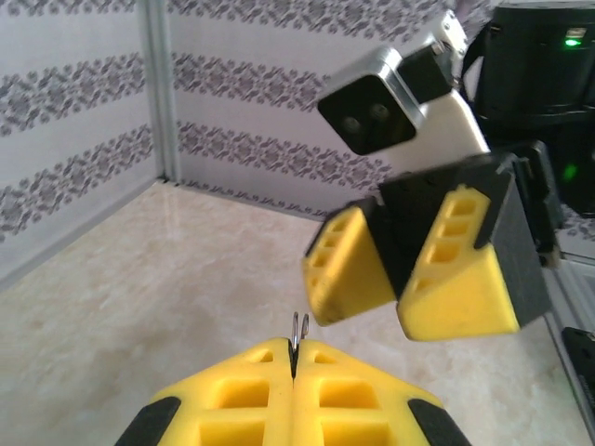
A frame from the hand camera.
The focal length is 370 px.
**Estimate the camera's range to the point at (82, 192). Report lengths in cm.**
61.4cm.

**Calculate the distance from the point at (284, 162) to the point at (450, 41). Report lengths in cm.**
Looks like 58.2cm.

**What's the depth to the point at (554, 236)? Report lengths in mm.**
Its depth is about 159mm.

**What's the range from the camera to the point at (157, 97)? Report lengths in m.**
The depth is 0.720m.

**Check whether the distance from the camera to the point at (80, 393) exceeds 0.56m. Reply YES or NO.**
NO

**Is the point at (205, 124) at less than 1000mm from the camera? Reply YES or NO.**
YES

